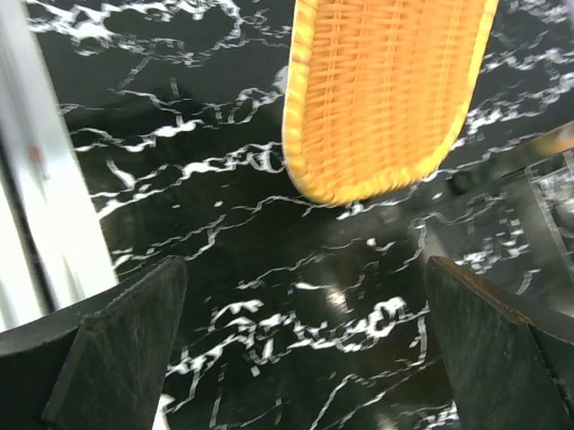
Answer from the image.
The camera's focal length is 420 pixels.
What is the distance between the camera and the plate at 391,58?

About 26.6 cm

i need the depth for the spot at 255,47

About 36.2 cm

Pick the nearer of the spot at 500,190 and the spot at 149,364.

The spot at 149,364

